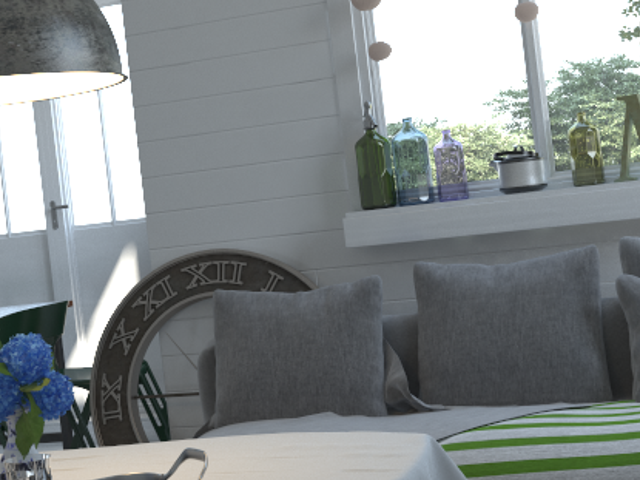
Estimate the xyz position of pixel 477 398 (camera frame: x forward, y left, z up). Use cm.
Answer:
(470, -52, -53)

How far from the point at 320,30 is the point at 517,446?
205 centimetres

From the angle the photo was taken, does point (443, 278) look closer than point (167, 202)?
Yes

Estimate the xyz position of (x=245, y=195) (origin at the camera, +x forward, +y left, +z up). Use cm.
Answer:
(551, 30, 18)

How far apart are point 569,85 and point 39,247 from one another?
4146 mm

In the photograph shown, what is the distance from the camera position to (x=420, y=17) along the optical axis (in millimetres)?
5363

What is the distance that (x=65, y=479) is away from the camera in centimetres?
309

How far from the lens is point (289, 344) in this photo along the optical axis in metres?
4.82

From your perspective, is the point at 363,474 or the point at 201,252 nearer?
the point at 363,474

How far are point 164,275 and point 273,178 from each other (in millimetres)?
601

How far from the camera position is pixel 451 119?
5.35m

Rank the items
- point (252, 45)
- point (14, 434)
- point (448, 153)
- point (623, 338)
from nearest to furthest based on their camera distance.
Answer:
point (14, 434) < point (623, 338) < point (252, 45) < point (448, 153)

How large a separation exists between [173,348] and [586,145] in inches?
317

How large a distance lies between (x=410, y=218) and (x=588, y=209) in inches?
24.8

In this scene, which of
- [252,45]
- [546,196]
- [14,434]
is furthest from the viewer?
[252,45]

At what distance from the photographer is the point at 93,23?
2.78 m

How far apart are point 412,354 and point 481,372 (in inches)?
11.3

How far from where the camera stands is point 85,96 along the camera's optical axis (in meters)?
8.25

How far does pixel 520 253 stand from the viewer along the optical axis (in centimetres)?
525

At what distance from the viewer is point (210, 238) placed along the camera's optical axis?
555 centimetres

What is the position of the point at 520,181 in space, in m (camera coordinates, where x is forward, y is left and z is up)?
(5.09, -0.72, 0.21)

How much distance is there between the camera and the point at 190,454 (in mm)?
2812
